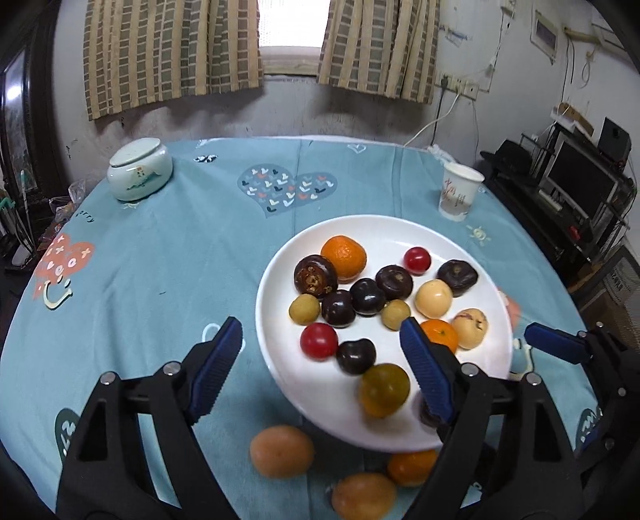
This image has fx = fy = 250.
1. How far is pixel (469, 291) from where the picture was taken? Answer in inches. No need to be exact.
Roughly 10 inches.
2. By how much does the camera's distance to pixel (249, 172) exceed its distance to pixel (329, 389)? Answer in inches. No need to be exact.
Roughly 9 inches.
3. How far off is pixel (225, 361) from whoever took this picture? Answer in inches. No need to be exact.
Roughly 4 inches.
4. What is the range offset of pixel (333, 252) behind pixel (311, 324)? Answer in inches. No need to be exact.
Roughly 2 inches.
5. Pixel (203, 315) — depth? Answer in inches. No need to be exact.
Roughly 8 inches.
